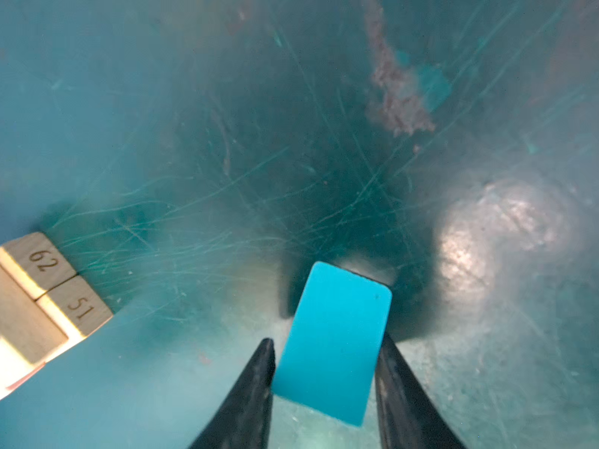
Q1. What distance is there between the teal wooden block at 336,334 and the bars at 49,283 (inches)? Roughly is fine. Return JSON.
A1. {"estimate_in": 5}

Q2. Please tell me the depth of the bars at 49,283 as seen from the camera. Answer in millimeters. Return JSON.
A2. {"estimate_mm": 122}

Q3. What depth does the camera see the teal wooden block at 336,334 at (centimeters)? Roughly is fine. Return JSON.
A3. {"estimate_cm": 8}

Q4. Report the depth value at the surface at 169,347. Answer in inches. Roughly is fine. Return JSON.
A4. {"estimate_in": 5}

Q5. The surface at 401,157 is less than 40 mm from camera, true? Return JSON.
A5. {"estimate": false}

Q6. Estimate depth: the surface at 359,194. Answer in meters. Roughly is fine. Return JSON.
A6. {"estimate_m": 0.08}

